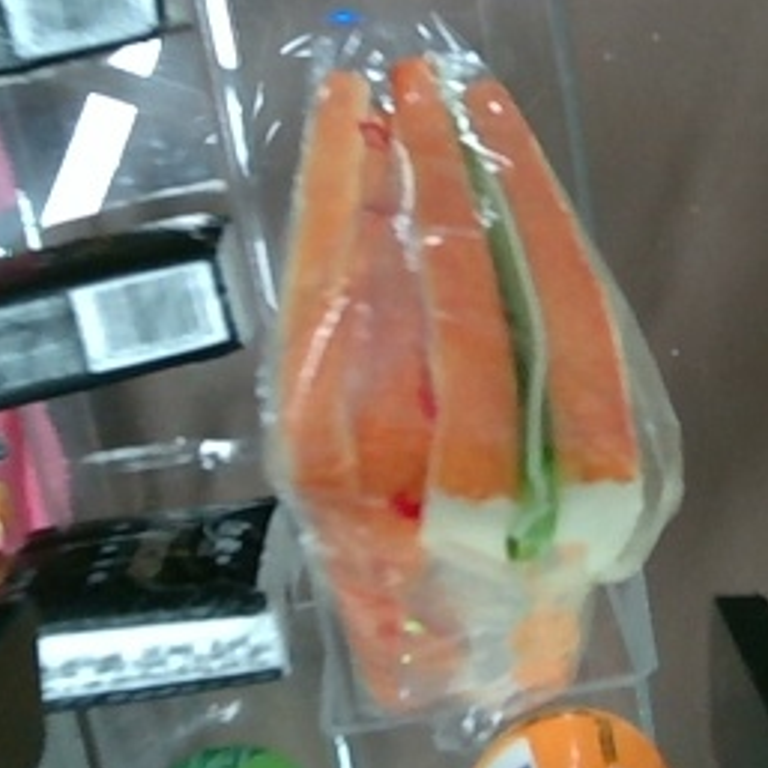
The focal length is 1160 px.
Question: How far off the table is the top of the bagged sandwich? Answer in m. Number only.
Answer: 0.259

